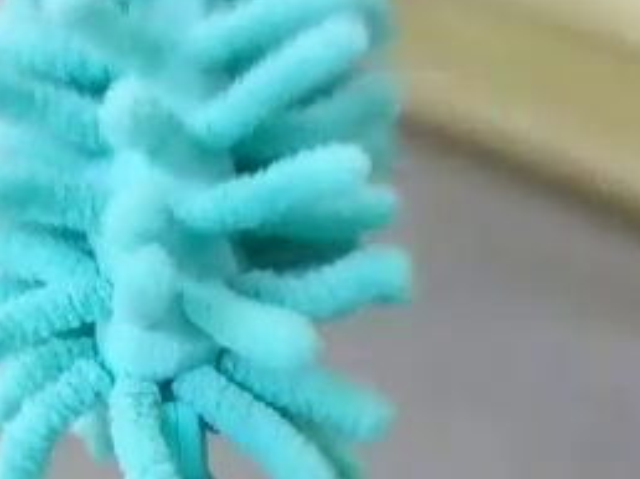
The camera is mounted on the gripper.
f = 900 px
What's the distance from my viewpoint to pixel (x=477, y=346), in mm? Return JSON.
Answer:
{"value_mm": 639}
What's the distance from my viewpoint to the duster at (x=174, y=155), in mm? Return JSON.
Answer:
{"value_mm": 115}
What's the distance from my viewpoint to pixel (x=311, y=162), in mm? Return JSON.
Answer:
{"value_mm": 117}
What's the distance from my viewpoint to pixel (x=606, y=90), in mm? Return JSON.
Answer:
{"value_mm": 483}
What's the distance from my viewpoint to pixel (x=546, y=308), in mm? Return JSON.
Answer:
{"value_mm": 626}
